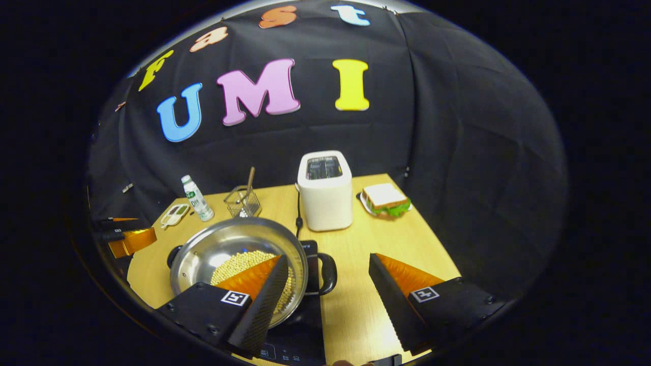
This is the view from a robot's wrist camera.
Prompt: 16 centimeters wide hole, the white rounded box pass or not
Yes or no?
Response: yes

